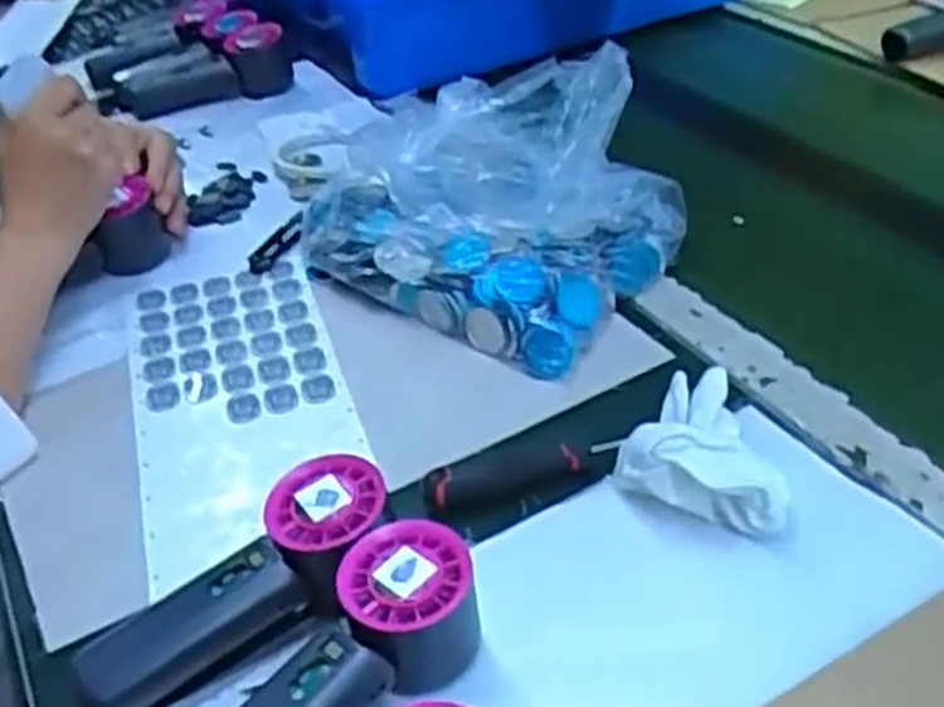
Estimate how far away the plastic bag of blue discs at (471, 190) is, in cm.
68.7
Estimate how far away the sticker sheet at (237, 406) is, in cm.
62.0
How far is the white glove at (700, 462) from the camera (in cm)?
51.4
